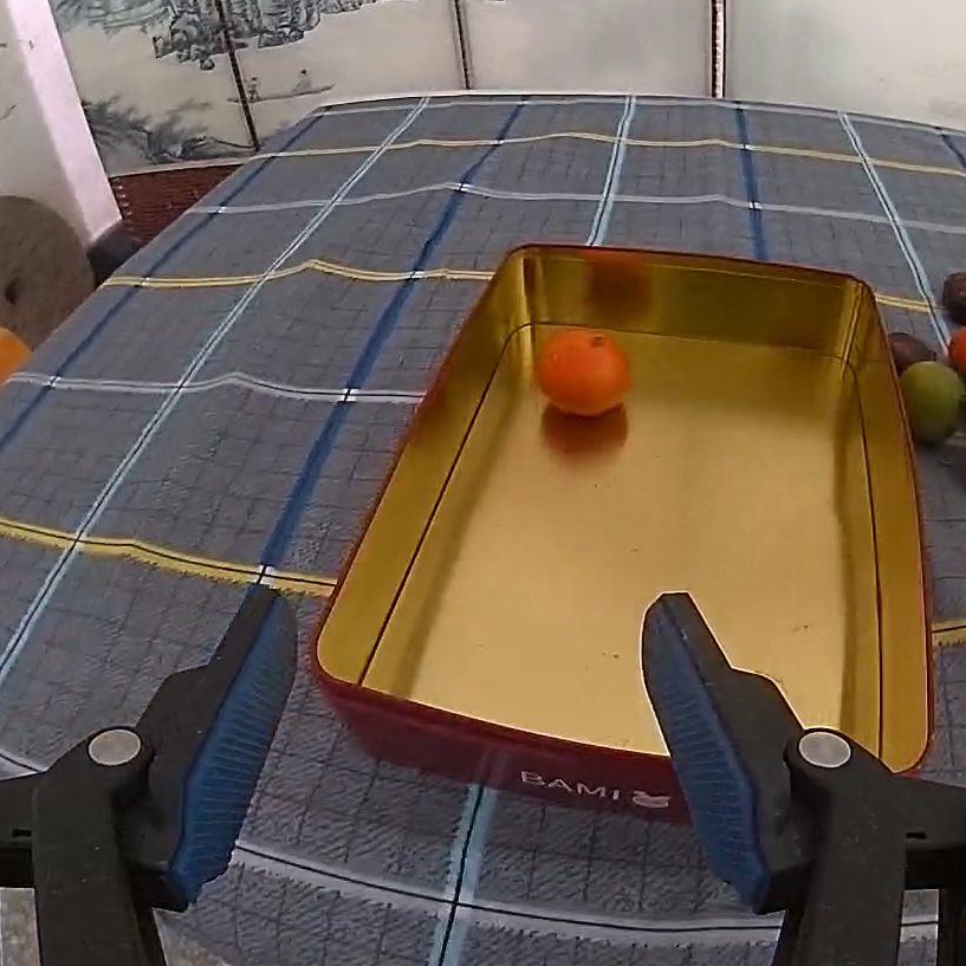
> How broad is the single orange at (584, 373)?
A: 7.7 in
B: 1.7 in
C: 3.6 in
B: 1.7 in
> Which is closer to the camera if you compare the gold-lined tin at (895, 467) and the single orange at (584, 373)?
A: the single orange
B: the gold-lined tin
B: the gold-lined tin
> what depth is the plaid tablecloth at (251, 325) at
A: 8.9 in
B: 4.9 in
C: 2.7 in
D: 16.2 in
D: 16.2 in
